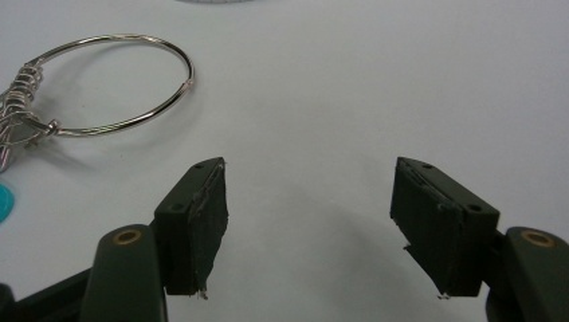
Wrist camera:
The point at (471, 269) or the point at (97, 35): which one is farther away from the camera?
point at (97, 35)
What's the depth to the point at (565, 228) in millimetres? Leave out the unit.
125
Is it the point at (19, 246) or the point at (330, 40) that's closer to the camera?
point at (19, 246)
What distance is the point at (218, 93) from the camera at in millimetres? Leave out the unit.
165
What's the distance from my viewpoint to the point at (422, 152) in millimetres? Leave out the unit.
144
Estimate the real-world distance between the point at (97, 35) and the point at (218, 93). [millimetres] Leave out the unit.
101
How far apart are the point at (330, 40) and the point at (19, 246) in real space, point to point in millimetres? Leave out the unit.
192
